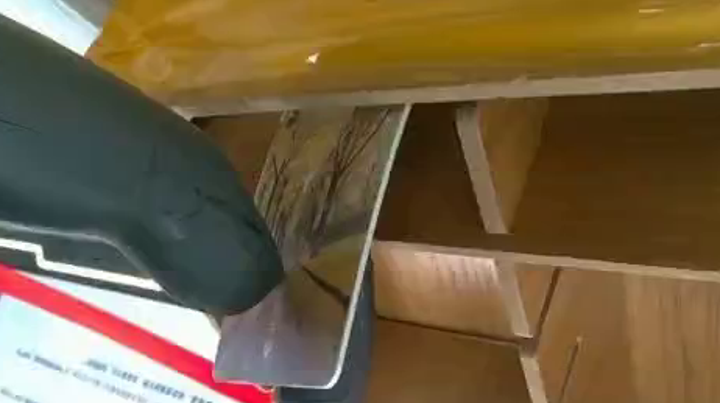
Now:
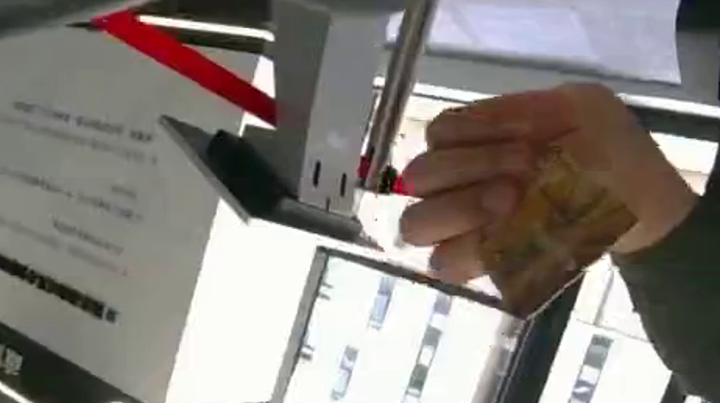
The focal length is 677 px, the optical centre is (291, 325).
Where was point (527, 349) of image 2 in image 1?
out of view
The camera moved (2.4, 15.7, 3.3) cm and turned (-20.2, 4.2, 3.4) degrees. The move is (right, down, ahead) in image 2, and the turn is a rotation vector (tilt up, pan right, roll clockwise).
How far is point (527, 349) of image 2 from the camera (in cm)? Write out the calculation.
Match in image 1: out of view, so can't triangulate
Estimated depth ≈ 328.0 cm
